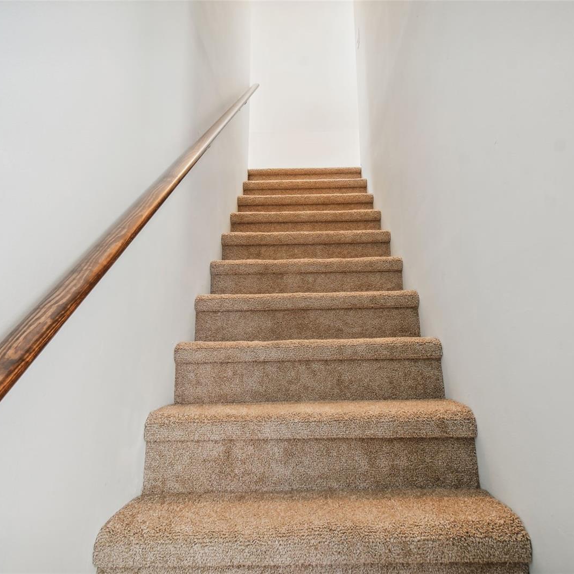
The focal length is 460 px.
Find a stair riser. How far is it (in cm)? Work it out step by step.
Position in the image: (309, 464)
Opposite edges: (146, 467), (475, 462)
Size in pixels = sqrt((475 - 146)**2 + (467 - 462)**2) = 329 px
Real size ~ 87.8 cm
Depth = focal length * real size / size in pixels = 460 * 87.8 / 329 = 122.8 cm
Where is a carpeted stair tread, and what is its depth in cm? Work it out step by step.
Position in the image: (313, 530)
Opposite edges: (100, 533), (524, 530)
Size in pixels = sqrt((524 - 100)**2 + (533 - 530)**2) = 424 px
Real size ~ 94.3 cm
Depth = focal length * real size / size in pixels = 460 * 94.3 / 424 = 102.3 cm
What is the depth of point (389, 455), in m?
1.220
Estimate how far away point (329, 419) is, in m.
1.234
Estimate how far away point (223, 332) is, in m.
1.736
